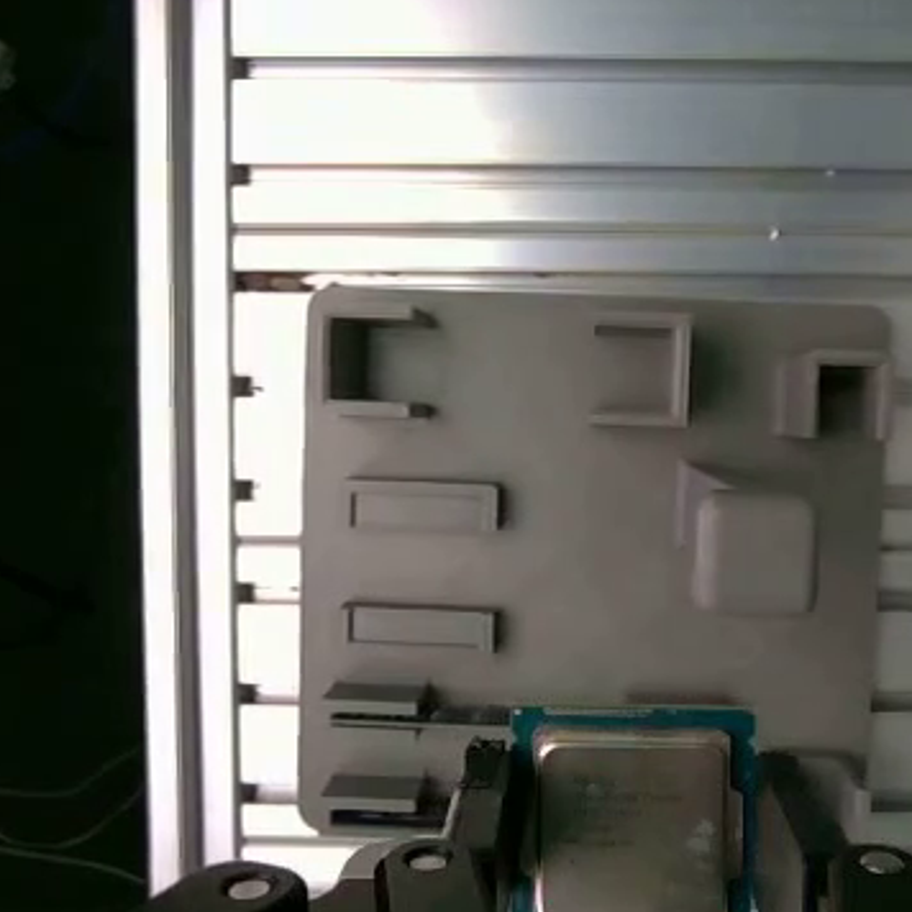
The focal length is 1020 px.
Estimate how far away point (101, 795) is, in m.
1.266
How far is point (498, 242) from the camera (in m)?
0.384
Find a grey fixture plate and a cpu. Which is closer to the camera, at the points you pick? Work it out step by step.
Grey fixture plate: at (595, 523), depth ≈ 38.1 cm
Cpu: at (628, 826), depth ≈ 15.4 cm
Depths: 15.4 < 38.1
Closer to the camera: cpu
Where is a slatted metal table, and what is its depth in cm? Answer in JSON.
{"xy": [623, 90], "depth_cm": 37.9}
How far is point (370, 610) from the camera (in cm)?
37.7
